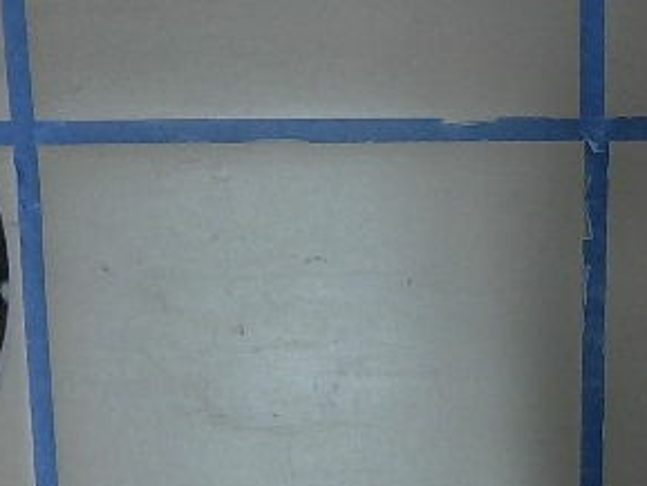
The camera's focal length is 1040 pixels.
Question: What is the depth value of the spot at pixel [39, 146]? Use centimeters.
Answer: 46 centimetres

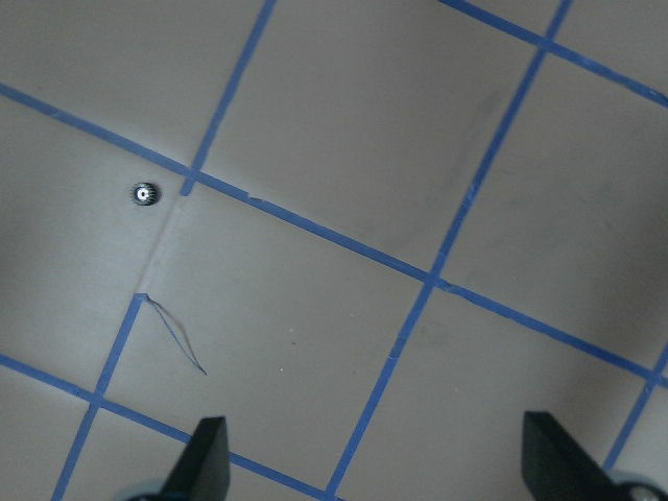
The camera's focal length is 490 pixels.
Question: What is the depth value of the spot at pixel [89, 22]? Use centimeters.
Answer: 44 centimetres

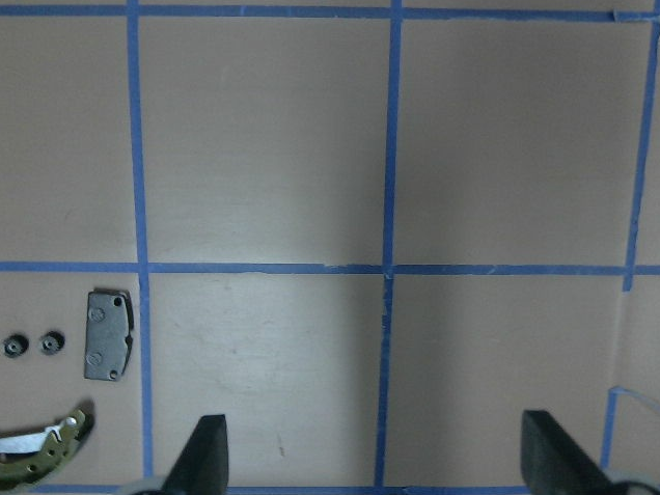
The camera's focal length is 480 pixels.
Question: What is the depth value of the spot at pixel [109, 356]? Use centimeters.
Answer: 47 centimetres

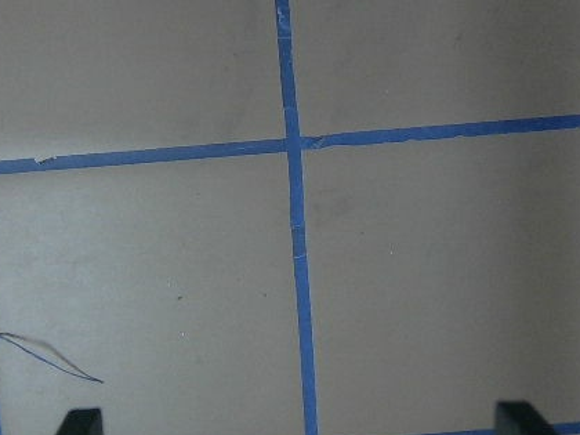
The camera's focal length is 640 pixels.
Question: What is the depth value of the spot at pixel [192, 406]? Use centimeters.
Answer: 51 centimetres

